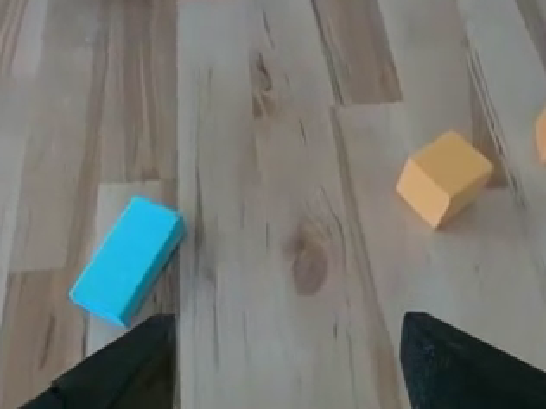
1. Of the two, point x=73, y=330 and point x=380, y=71, which one is farther back?
point x=380, y=71
2. what depth is point x=512, y=140 at
31.8 centimetres
3. Range to point x=135, y=273?
25.9 centimetres
4. Give me the depth of point x=156, y=145.
31.6 centimetres
